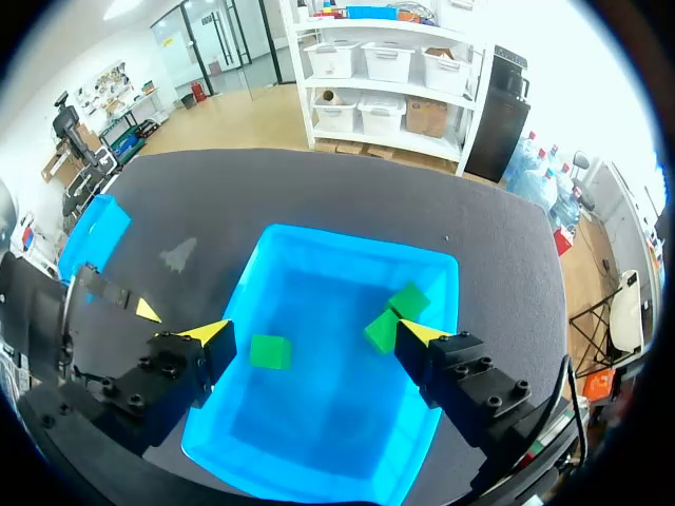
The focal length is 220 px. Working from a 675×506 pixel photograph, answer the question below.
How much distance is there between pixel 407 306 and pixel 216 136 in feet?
8.228

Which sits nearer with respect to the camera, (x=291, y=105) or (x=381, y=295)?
(x=381, y=295)

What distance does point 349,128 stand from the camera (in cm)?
134.4

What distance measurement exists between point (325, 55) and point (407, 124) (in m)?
0.711

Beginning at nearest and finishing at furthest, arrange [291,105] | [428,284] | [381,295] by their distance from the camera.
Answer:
[428,284]
[381,295]
[291,105]

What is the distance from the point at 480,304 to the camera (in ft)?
0.655

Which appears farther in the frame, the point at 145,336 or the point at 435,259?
the point at 145,336

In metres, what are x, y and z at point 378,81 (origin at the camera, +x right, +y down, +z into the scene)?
(0.304, -0.933, 0.983)

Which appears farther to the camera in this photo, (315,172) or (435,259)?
(315,172)

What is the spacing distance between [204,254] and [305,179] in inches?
7.34

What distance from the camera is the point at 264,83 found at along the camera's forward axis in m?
2.639

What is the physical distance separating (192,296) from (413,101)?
1.512 m

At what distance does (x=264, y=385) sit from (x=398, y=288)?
0.546ft

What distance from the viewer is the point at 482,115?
89.9 cm

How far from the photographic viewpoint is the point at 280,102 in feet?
7.281

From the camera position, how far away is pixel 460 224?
0.256 metres

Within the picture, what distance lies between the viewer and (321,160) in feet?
1.151

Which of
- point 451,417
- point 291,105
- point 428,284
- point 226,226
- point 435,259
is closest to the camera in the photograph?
point 451,417

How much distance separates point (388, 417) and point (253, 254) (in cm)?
19.4

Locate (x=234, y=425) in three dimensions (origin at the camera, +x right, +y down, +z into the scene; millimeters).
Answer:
(-91, 183, 158)

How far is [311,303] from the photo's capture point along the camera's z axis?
0.223m

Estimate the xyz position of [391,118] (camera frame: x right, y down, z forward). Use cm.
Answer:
(41.1, -78.1, 115.8)

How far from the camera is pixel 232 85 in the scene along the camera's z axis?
2.748 meters
